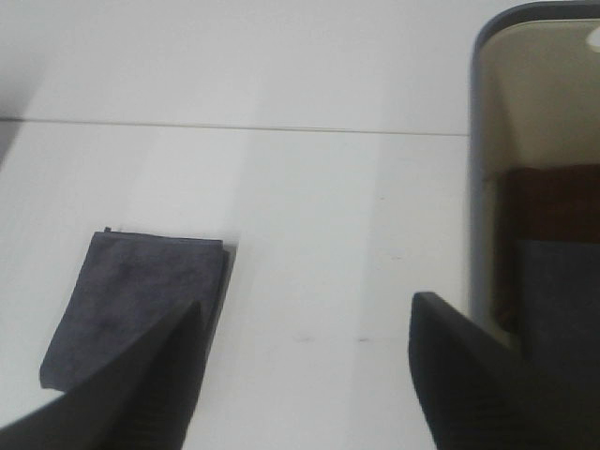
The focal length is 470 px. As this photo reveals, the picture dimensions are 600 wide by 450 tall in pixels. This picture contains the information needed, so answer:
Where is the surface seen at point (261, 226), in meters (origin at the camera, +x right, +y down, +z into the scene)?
(-0.042, 0.019, 0.502)

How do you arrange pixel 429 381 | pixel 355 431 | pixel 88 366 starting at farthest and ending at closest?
pixel 88 366 → pixel 355 431 → pixel 429 381

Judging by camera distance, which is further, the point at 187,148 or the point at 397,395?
the point at 187,148

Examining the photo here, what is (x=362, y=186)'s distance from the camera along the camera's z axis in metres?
0.50

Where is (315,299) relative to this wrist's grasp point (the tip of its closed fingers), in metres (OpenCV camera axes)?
(0.015, 0.057, 0.335)

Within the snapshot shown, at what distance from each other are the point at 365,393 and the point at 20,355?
1.141 feet

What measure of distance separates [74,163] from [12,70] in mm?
219

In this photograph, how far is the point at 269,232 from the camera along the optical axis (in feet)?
1.63

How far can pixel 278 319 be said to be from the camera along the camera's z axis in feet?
1.49

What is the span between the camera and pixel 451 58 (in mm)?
561

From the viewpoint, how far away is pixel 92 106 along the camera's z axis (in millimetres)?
624

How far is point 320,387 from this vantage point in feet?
1.38

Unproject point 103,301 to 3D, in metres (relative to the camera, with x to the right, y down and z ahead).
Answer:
(-0.196, 0.092, 0.470)

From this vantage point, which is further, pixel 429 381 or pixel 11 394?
pixel 11 394

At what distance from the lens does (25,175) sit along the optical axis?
0.59 metres

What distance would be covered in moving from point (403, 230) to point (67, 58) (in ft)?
1.75

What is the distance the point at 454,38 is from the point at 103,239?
0.47m

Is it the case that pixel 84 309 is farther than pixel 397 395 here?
Yes

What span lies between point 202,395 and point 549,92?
15.53 inches

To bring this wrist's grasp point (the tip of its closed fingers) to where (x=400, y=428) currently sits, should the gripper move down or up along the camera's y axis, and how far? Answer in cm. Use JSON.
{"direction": "down", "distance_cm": 15.2}

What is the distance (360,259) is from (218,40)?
1.213 feet

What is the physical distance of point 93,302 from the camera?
0.47m

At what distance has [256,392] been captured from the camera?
0.43 meters

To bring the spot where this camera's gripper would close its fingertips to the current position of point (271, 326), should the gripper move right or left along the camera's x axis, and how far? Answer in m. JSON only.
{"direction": "left", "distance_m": 0.028}

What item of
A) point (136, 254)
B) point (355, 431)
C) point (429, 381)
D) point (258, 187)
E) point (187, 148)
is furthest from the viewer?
point (187, 148)

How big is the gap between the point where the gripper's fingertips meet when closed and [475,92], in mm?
265

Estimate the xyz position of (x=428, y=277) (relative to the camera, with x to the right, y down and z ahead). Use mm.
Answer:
(122, 65, 447)
